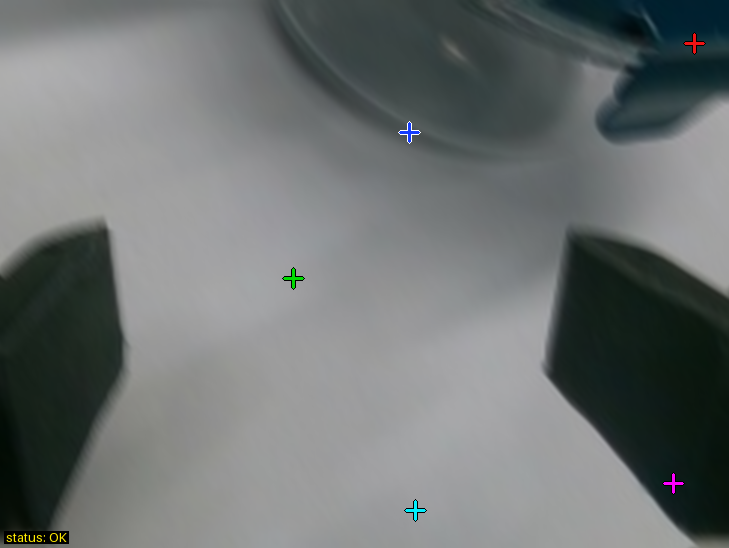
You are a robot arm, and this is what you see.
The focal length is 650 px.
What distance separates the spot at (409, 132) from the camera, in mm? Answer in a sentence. It's about 193 mm away.
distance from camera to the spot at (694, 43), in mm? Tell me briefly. Close to 145 mm.
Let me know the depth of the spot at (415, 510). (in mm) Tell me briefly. Around 135 mm.
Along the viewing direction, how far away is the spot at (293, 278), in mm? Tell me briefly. Approximately 152 mm.
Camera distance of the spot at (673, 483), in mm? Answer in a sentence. It's roughly 85 mm from the lens.
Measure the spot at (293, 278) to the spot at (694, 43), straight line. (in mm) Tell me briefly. 100 mm or so.
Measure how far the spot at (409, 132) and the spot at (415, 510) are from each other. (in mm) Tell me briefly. Looks like 108 mm.
